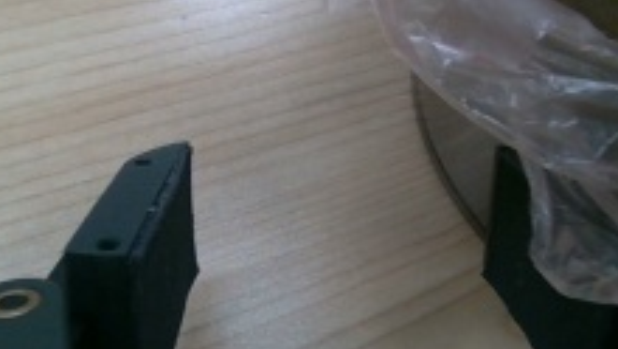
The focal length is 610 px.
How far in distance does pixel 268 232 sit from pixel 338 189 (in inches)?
0.73

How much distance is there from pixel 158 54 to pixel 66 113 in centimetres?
2.7

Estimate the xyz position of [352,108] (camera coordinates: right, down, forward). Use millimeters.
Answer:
(10, -16, 148)

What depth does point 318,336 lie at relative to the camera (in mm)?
119

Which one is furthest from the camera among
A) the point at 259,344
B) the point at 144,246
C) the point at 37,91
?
the point at 37,91

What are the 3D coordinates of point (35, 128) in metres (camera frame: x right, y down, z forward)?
(-0.063, -0.011, 0.138)

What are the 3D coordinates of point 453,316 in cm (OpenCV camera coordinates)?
(2.9, 2.8, 12.3)

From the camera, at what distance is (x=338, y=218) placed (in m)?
0.132

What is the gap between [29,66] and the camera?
0.484 ft

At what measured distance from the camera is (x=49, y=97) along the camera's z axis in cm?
14.3

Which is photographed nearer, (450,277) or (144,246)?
(144,246)

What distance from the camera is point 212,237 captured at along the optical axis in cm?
12.8

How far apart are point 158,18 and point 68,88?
0.102 feet

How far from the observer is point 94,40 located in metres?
0.153

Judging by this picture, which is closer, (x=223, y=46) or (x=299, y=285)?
(x=299, y=285)

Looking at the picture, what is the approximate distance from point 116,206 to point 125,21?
91 millimetres

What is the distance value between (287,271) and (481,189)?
0.044 meters

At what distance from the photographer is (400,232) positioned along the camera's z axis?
13.2 centimetres

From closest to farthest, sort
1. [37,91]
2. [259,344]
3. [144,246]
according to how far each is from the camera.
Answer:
[144,246] → [259,344] → [37,91]

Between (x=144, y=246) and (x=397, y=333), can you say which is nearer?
(x=144, y=246)

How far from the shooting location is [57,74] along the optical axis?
14.7 centimetres

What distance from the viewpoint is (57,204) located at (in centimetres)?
12.9

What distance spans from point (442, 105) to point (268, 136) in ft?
0.134
